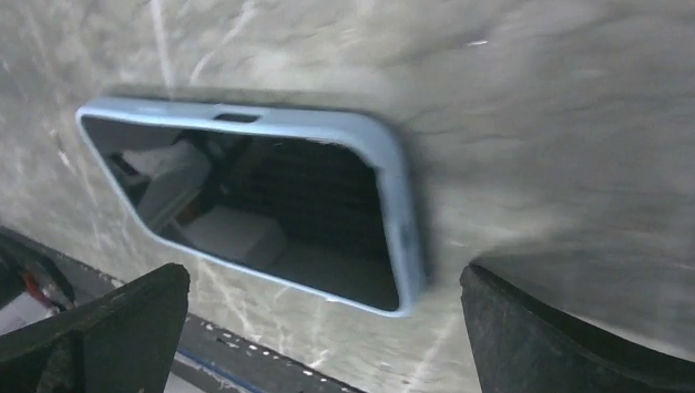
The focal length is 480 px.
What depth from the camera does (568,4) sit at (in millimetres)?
93

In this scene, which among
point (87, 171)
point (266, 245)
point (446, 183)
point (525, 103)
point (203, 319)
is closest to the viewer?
point (525, 103)

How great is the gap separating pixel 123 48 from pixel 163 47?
2.4cm

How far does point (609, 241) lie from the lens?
0.387ft

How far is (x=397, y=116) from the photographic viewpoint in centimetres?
13.0

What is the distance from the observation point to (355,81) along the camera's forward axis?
0.426 ft

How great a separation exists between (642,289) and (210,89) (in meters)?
0.142

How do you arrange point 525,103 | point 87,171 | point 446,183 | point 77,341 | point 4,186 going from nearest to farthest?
point 77,341 < point 525,103 < point 446,183 < point 87,171 < point 4,186

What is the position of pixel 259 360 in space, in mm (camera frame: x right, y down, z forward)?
(-55, 102, 296)

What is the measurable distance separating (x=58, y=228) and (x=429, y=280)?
0.319 metres

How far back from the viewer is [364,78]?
0.419 feet

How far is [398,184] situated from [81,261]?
0.345 m

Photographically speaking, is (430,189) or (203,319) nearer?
(430,189)

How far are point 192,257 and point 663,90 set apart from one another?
226mm

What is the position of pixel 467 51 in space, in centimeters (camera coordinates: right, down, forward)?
(2.7, -3.2, 10.8)

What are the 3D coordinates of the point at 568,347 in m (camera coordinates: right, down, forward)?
(0.037, 0.025, 0.081)

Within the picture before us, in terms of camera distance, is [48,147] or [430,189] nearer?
[430,189]

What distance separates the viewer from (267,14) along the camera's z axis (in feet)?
0.433

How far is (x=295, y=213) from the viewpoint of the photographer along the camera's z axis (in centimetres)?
15.9

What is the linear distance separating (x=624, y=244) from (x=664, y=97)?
0.039 m

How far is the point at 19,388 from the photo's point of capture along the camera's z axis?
0.072 meters

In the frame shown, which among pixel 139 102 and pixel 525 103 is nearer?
pixel 525 103

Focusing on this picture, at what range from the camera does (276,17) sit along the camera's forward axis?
131 mm
